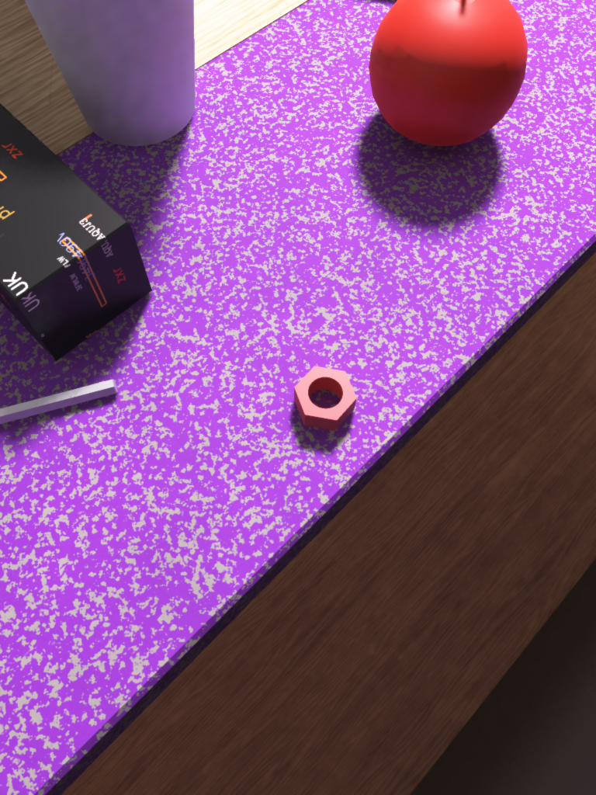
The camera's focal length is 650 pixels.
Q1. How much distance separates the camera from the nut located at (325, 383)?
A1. ~235 mm

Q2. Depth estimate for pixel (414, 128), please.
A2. ~267 mm

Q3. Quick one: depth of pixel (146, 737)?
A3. ~782 mm

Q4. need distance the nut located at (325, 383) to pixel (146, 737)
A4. ~712 mm

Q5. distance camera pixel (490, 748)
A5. ~643 mm

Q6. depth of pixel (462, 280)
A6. ~261 mm

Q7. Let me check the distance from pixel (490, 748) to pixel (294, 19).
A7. ~651 mm

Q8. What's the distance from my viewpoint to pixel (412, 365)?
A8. ~245 mm

